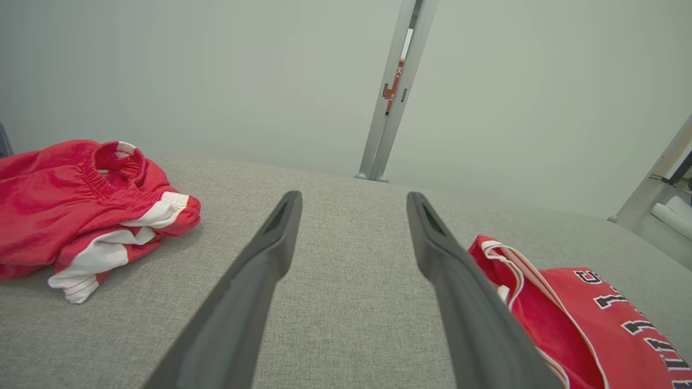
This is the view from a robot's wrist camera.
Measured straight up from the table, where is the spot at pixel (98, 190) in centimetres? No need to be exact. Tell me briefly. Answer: Its height is 2 centimetres.
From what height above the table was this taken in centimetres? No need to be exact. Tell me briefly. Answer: It's 21 centimetres up.
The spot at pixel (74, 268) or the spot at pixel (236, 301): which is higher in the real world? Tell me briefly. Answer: It's the spot at pixel (236, 301).
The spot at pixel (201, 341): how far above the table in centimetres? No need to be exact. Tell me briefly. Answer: It's 15 centimetres up.
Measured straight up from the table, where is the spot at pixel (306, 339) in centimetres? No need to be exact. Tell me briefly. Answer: It's 0 centimetres up.
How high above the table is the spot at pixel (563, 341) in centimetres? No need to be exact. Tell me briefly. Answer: It's 2 centimetres up.
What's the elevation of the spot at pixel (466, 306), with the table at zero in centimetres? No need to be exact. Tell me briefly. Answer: Its height is 16 centimetres.
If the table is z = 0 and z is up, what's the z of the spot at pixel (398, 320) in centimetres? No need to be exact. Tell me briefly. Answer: It's 0 centimetres up.
